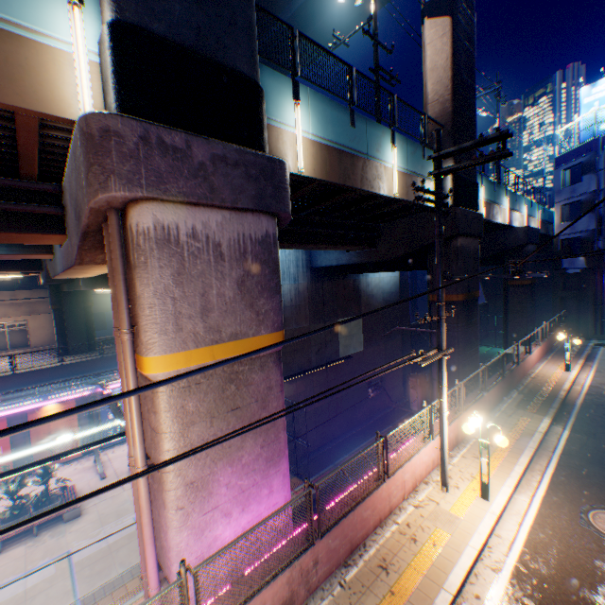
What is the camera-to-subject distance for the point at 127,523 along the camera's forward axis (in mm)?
16016

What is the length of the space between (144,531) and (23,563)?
14.8 m

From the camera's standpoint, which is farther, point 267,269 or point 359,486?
point 359,486

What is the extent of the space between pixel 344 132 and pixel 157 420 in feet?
32.0

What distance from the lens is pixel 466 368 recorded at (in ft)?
51.7

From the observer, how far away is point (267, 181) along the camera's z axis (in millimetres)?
6953

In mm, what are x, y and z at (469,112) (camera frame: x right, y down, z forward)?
(8394, -9583, 15219)

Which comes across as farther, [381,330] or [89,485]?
[381,330]

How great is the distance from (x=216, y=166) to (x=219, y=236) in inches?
54.8

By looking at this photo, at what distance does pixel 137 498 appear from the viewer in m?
6.28

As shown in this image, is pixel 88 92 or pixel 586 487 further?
pixel 586 487

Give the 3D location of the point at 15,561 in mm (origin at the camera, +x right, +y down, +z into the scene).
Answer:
(-13411, 12086, 14141)

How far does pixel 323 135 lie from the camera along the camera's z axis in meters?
9.27

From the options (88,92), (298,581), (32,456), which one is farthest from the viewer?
(32,456)

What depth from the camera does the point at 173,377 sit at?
6.07 feet

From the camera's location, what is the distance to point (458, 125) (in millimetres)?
14352

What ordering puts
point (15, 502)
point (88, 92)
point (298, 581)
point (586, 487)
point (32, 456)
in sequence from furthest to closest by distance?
1. point (32, 456)
2. point (15, 502)
3. point (586, 487)
4. point (298, 581)
5. point (88, 92)

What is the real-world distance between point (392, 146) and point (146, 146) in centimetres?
965

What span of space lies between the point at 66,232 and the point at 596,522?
50.8 feet

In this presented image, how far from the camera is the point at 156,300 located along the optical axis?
554 centimetres

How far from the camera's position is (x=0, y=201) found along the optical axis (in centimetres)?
686

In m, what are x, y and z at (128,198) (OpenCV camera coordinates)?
(-3.00, -1.78, 5.21)

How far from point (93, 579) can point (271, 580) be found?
1347cm
